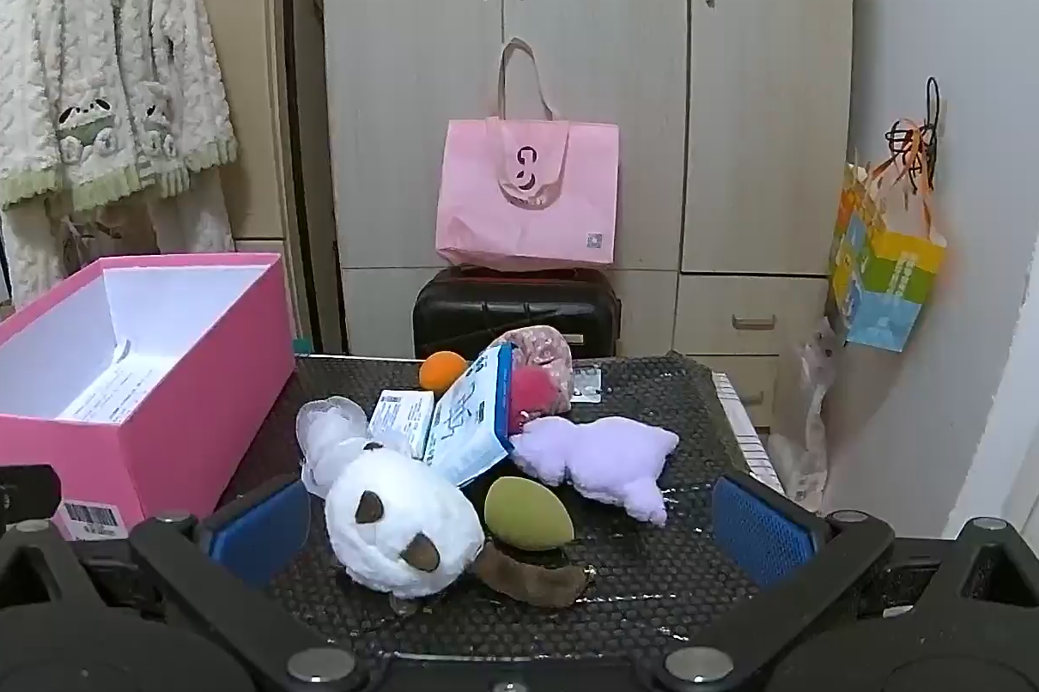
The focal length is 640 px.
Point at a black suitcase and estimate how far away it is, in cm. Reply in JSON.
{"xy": [463, 308], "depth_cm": 111.1}
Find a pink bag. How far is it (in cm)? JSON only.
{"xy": [529, 191], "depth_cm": 111.8}
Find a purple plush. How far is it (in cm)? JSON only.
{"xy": [610, 459], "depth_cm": 38.8}
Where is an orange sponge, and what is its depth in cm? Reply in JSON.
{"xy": [439, 370], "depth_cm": 50.9}
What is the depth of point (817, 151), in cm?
116.5
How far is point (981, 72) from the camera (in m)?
0.65
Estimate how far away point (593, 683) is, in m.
0.06
